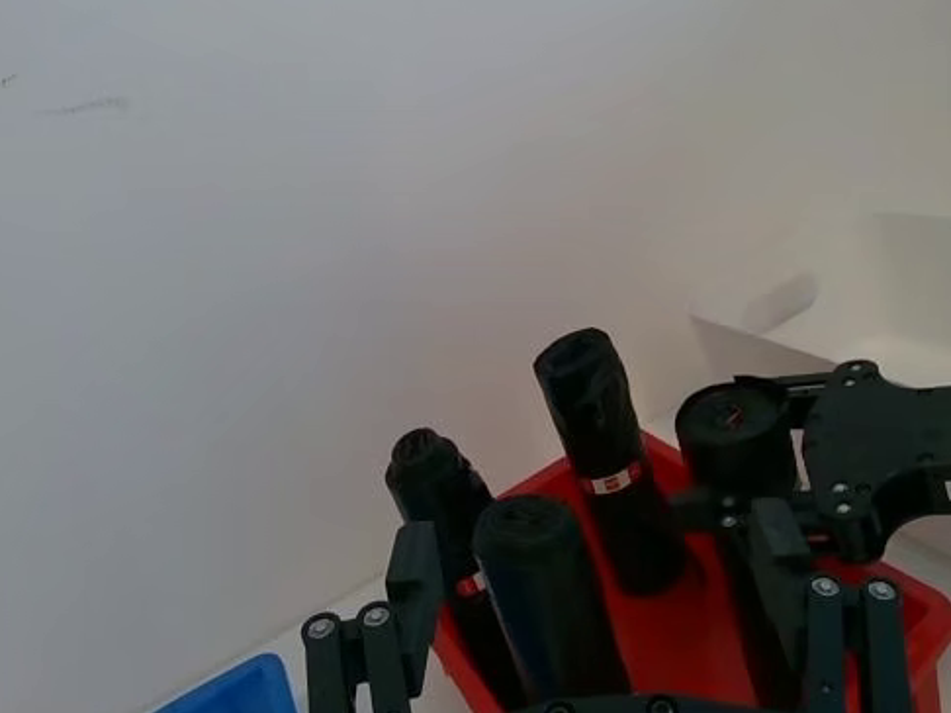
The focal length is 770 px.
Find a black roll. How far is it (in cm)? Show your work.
Location: (531, 549)
Edges: (499, 619), (598, 584)
Size in pixels = sqrt((598 - 499)^2 + (619 - 584)^2) = 105 px
True size: about 3.9 cm
Distance = focal length * true size / size in pixels = 770 * 3.9 / 105 = 28.6 cm
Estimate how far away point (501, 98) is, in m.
0.526
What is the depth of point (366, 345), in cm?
51.1
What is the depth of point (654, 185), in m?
0.597
